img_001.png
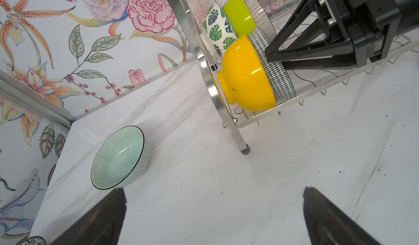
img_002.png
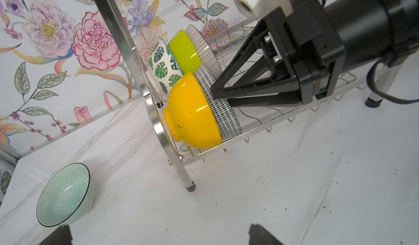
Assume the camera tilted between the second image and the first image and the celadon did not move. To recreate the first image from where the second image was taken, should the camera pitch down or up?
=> down
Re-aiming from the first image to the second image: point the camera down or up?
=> up
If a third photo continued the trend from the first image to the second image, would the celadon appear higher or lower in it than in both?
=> lower
